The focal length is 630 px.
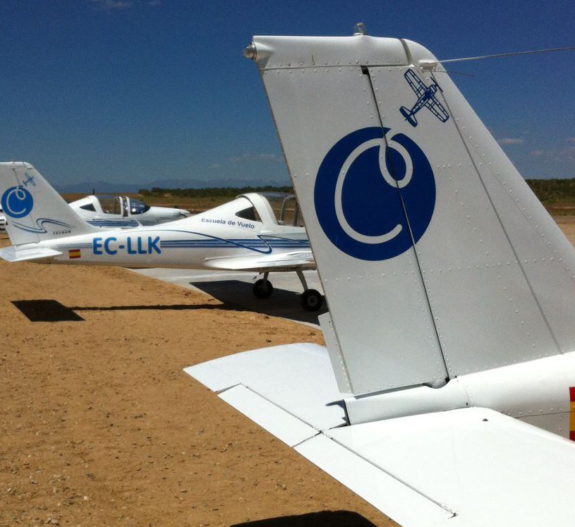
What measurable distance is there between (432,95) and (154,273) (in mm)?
15639

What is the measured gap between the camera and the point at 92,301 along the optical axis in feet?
43.4

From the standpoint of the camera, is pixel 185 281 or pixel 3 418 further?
pixel 185 281

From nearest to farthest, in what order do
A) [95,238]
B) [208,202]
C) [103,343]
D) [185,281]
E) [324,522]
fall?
[324,522] < [103,343] < [95,238] < [185,281] < [208,202]

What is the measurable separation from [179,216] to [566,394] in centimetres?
2007

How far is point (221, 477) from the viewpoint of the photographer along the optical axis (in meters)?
5.14

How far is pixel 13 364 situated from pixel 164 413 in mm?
2899

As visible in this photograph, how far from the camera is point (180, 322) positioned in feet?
37.1

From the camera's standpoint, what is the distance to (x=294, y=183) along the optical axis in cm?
302

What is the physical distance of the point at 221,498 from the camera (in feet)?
15.7

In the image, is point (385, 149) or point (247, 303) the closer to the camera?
point (385, 149)

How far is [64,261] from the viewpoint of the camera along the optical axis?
12711 millimetres

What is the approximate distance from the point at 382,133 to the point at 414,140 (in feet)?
0.59

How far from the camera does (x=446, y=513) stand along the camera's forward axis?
2230 millimetres

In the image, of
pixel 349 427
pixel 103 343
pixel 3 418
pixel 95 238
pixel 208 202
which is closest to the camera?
pixel 349 427

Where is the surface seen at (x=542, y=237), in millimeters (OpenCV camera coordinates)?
(1362, -142, 3454)

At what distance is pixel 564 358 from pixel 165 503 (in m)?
2.96

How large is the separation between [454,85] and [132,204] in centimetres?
1796

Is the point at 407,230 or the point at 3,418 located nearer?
the point at 407,230

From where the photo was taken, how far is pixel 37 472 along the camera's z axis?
16.8ft

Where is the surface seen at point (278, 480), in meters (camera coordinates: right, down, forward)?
(-0.08, 1.71, 5.11)

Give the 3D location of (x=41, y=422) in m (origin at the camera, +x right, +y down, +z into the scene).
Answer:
(-2.42, 1.57, 6.24)

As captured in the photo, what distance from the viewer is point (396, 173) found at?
3.19 meters
